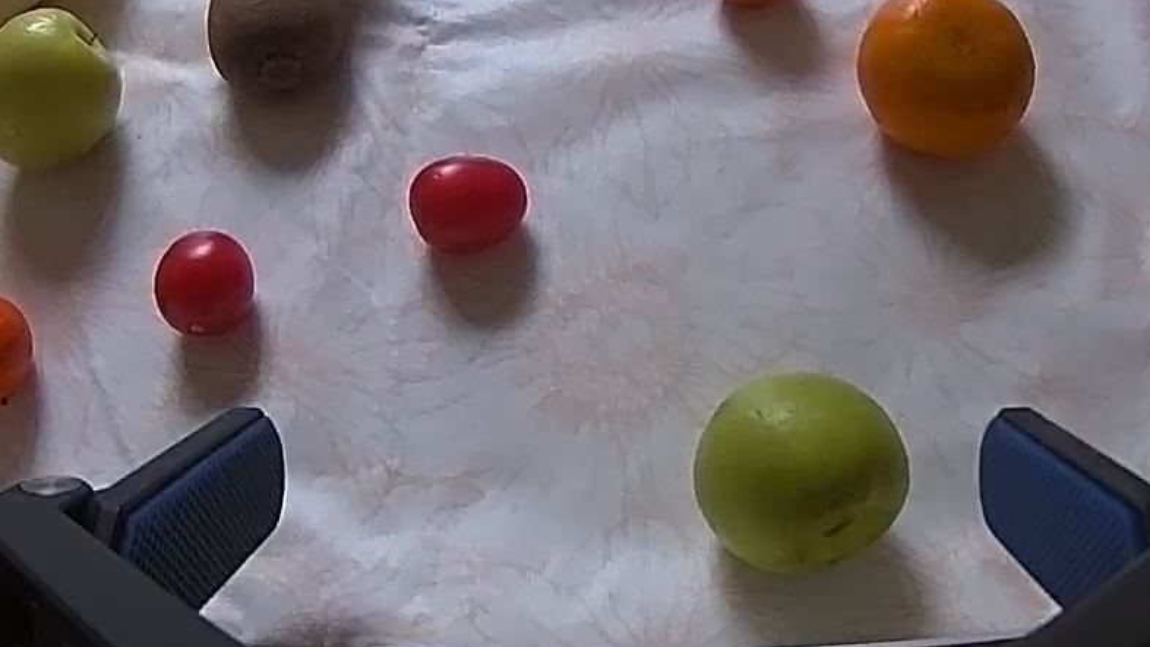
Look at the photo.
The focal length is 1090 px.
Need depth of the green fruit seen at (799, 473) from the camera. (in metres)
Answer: Close to 0.254 m.
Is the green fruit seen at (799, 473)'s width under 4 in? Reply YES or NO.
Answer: YES
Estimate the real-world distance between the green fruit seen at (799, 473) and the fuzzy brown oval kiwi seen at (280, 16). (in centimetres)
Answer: Around 23.1 cm, point to point.
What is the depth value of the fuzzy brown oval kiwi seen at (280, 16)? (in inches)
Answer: Looks like 14.3 in.
